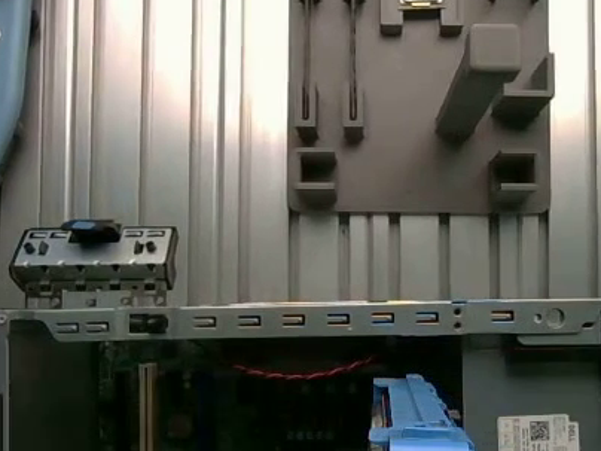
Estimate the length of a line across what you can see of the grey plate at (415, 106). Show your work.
Physical size ≈ 20.3 cm
Edges: (289, 73), (554, 73)
Size in the image = 554 - 289 = 265 px
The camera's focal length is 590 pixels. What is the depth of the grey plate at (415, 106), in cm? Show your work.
Depth = focal length · physical size / size in the image = 590 · 20.3 / 265 = 45.2 cm
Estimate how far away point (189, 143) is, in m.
0.468
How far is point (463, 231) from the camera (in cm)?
46.8
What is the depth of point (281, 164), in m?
0.467
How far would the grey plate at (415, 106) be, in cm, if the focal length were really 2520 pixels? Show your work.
Depth = focal length · physical size / size in the image = 2520 · 20.3 / 265 = 193.0 cm
